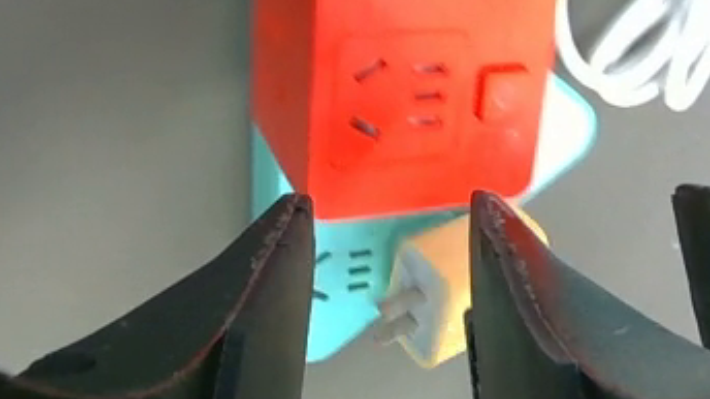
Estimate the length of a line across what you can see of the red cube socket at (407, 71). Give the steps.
Actual size ≈ 7.3 cm
Edges: (254, 71), (547, 71)
Size in pixels = 547 - 254 = 293 px
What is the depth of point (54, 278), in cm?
24.6
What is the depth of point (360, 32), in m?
0.172
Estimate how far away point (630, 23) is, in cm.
32.3
